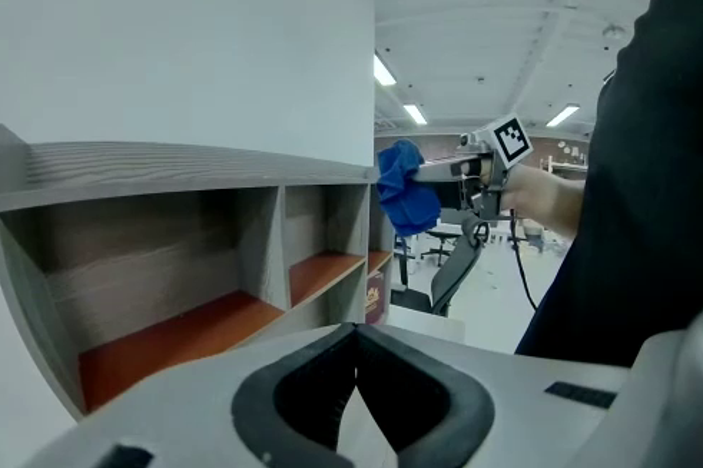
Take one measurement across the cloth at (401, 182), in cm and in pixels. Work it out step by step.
Actual span ~ 14.2 cm
Opposite edges: (389, 147), (420, 232)
Span in the image = sqrt((420 - 389)**2 + (232 - 147)**2) = 90 px
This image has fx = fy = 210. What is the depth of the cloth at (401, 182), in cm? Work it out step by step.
Distance from the camera = focal length * actual span / span in the image = 210 * 14.2 / 90 = 33.1 cm
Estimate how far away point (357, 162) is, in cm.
78.9
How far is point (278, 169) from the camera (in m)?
0.434
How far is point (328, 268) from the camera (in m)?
0.518
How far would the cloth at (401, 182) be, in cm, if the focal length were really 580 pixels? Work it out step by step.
Distance from the camera = focal length * actual span / span in the image = 580 * 14.2 / 90 = 91.5 cm
